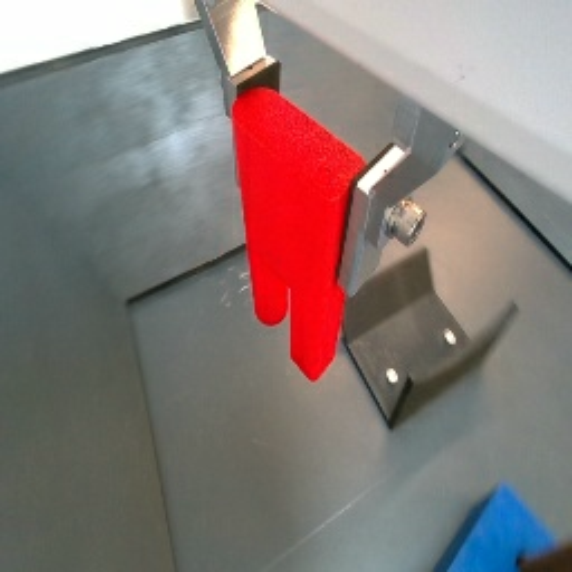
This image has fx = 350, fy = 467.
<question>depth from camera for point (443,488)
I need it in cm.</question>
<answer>30.6 cm.</answer>
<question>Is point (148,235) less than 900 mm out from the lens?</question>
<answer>Yes.</answer>
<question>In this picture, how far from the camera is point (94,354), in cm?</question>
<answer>32.5 cm.</answer>
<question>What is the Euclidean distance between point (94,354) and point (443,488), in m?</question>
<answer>0.330 m.</answer>
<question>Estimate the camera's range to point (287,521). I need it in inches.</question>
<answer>11.6 in.</answer>
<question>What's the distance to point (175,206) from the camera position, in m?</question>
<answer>0.407 m.</answer>
